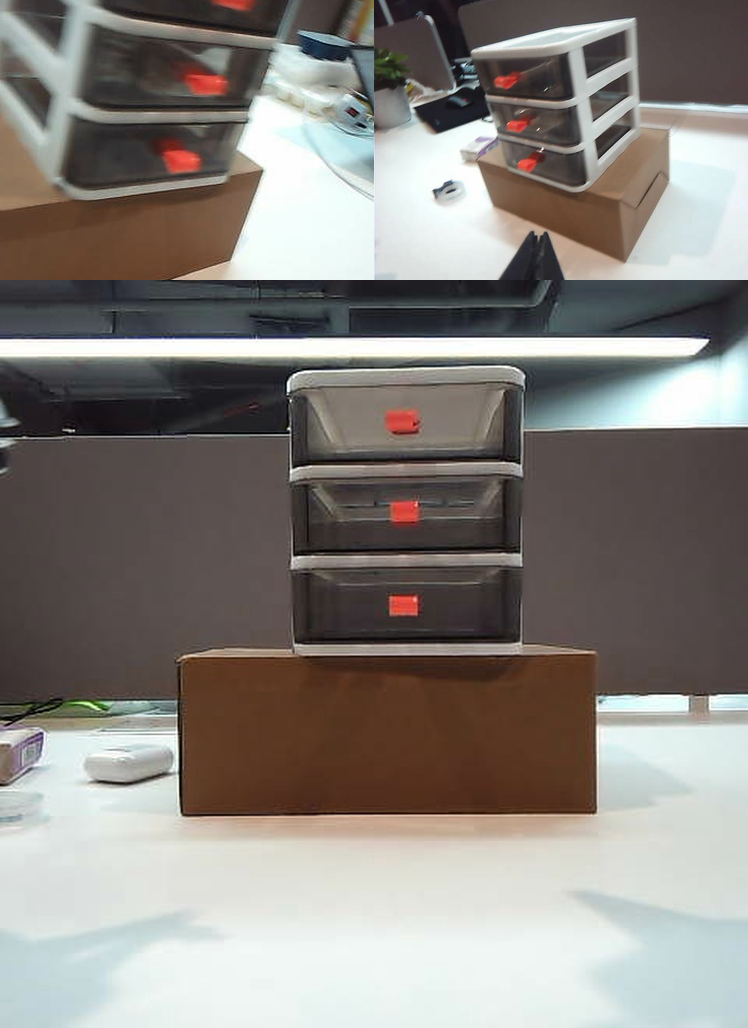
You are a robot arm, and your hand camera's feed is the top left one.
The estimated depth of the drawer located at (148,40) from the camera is 26.9cm.
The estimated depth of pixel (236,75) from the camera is 32.6cm.
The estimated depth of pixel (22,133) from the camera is 33.5cm.
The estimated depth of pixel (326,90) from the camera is 95.8cm.
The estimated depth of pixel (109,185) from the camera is 29.7cm.
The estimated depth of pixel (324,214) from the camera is 55.0cm.
